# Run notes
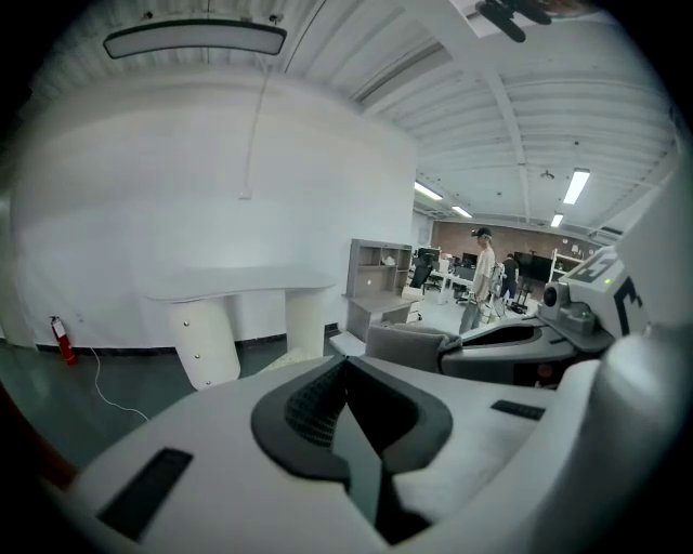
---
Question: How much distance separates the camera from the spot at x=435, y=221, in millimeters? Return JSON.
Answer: {"result_mm": 5215}

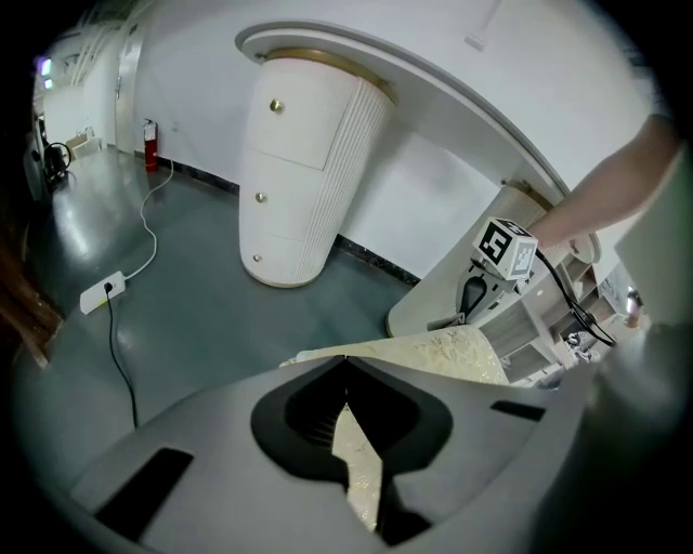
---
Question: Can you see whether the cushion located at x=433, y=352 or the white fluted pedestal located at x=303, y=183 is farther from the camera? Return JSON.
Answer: {"result": "white fluted pedestal"}

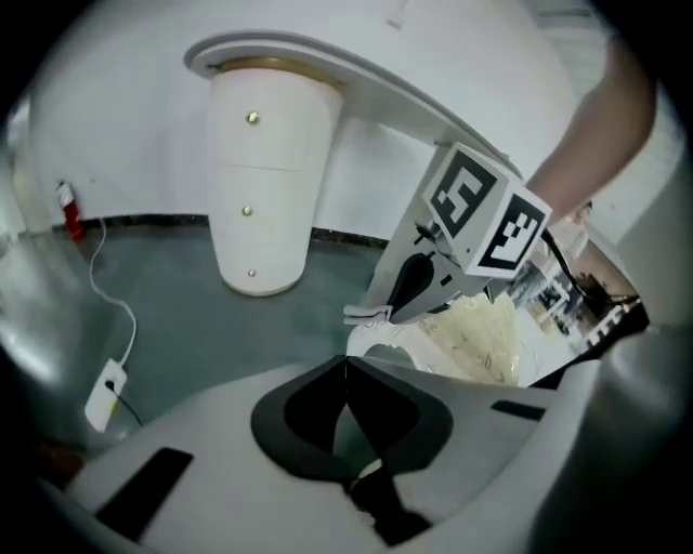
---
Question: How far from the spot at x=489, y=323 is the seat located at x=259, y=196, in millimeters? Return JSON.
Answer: {"result_mm": 564}

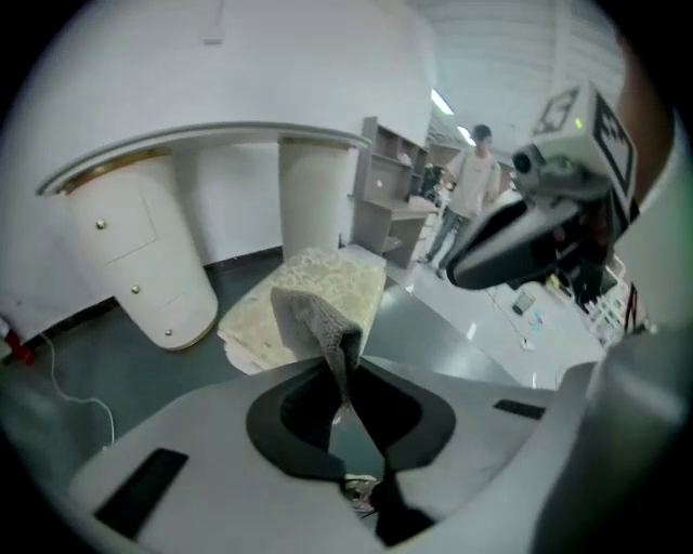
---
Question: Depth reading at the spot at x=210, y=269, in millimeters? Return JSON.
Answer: {"result_mm": 875}

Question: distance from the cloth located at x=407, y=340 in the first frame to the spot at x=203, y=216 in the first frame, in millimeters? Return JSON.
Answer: {"result_mm": 1458}

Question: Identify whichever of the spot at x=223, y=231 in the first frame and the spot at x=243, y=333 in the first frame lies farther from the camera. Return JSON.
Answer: {"result": "spot at x=243, y=333 in the first frame"}

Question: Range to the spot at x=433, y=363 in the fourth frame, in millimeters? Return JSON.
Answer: {"result_mm": 672}

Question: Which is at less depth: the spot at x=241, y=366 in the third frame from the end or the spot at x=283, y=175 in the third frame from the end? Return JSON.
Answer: {"result": "spot at x=283, y=175 in the third frame from the end"}

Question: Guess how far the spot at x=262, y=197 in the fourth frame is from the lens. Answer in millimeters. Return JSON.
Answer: {"result_mm": 866}

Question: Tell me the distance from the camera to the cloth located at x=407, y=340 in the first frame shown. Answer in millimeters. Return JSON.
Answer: {"result_mm": 141}

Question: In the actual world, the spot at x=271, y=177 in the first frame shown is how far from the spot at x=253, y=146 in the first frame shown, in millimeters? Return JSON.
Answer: {"result_mm": 313}

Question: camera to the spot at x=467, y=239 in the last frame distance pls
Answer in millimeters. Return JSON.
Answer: {"result_mm": 102}

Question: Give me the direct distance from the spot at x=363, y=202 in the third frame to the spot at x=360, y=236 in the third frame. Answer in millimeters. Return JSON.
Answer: {"result_mm": 238}

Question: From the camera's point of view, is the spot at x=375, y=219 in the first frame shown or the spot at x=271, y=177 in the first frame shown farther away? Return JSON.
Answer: {"result": "spot at x=375, y=219 in the first frame shown"}

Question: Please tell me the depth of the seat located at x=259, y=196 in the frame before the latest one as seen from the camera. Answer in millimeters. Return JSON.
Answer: {"result_mm": 367}

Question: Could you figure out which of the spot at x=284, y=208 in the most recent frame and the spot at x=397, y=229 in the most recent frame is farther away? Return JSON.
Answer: {"result": "spot at x=397, y=229 in the most recent frame"}

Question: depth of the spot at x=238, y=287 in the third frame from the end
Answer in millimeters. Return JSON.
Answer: {"result_mm": 576}

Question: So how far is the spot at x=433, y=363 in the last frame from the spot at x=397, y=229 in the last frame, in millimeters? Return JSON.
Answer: {"result_mm": 1462}

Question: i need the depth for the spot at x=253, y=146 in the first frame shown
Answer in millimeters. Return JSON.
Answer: {"result_mm": 1001}

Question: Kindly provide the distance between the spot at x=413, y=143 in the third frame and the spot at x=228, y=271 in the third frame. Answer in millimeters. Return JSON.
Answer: {"result_mm": 1094}

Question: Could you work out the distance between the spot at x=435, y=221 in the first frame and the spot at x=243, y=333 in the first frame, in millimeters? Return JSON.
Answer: {"result_mm": 6210}

